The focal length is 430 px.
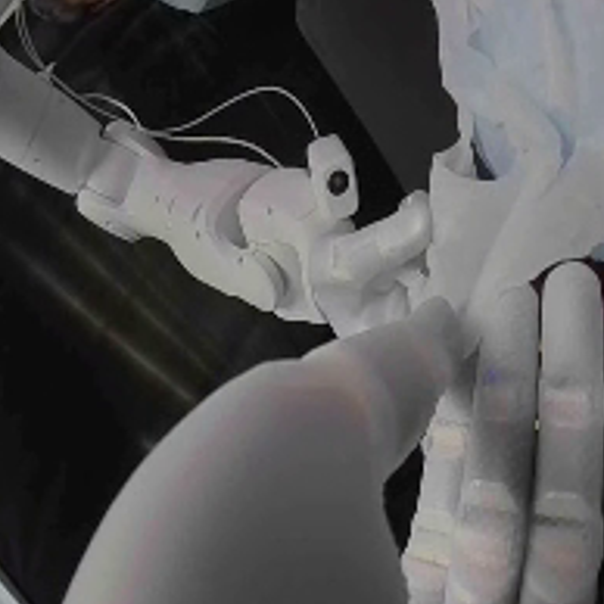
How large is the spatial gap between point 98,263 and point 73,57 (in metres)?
0.546

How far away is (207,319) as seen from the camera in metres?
1.198

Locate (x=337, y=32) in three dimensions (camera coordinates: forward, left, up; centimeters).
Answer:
(62.4, -4.6, 33.2)

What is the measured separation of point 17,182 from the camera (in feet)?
3.877

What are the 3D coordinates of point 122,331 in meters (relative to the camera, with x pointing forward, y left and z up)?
(1.185, 0.514, -0.049)

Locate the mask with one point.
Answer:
(518, 45)

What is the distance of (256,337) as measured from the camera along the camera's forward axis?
47.42 inches

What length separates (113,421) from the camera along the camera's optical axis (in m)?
1.177

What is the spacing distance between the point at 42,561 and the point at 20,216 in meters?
0.871

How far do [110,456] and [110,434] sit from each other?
0.053m

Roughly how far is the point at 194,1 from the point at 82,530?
1.220 metres

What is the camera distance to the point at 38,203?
1.185 meters

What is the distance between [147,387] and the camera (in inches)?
46.68

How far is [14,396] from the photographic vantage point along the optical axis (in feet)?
3.808

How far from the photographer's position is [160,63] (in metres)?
1.241
